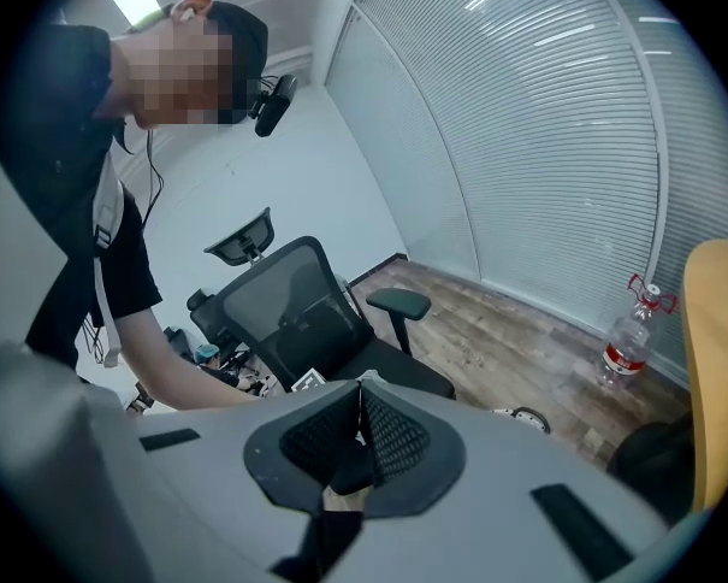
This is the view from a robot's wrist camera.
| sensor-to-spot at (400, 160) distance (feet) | 5 |
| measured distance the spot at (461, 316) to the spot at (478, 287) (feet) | 1 |
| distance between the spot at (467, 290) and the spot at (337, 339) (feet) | 4 |
